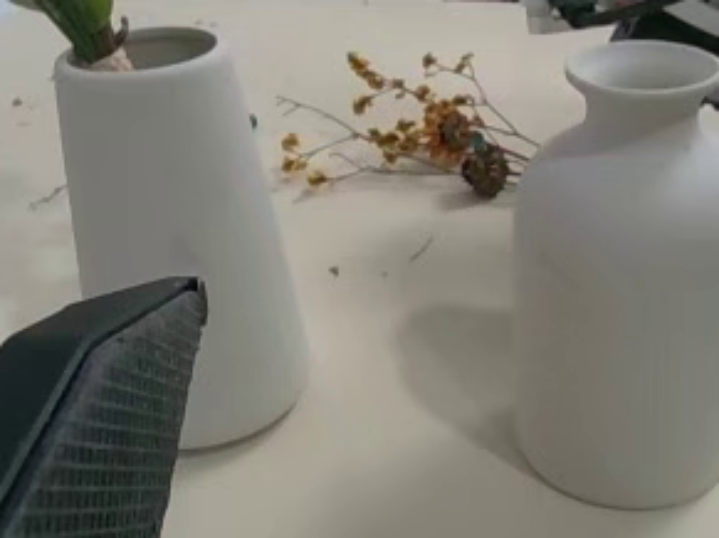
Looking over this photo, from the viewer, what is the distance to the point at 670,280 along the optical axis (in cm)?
25.2

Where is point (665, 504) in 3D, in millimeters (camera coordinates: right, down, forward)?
(94, 73, 293)

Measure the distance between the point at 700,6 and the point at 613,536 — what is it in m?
0.221

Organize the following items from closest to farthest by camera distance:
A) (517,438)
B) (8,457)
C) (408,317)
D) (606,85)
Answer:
1. (8,457)
2. (606,85)
3. (517,438)
4. (408,317)

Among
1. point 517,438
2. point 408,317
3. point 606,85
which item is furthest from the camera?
point 408,317

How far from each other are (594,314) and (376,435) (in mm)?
110

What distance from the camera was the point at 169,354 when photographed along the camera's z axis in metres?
0.097

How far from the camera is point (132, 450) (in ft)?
0.276

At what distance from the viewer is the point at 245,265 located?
313mm

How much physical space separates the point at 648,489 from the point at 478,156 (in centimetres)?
24.3

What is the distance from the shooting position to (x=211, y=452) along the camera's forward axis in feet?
1.129

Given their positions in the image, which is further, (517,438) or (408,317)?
(408,317)

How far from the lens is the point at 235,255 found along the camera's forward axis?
310mm

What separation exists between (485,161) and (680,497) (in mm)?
240

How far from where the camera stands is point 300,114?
0.629m

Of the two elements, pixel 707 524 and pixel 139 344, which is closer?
pixel 139 344

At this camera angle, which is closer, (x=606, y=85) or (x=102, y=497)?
(x=102, y=497)

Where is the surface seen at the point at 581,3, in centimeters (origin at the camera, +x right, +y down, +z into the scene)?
(9.1, -11.0, 39.4)

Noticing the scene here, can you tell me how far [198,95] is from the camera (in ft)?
0.954

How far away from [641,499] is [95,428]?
0.246 m

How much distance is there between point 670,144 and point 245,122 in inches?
5.14

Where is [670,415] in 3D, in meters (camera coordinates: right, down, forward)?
(0.089, 0.043, 0.274)

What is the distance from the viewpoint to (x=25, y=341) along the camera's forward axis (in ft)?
0.273
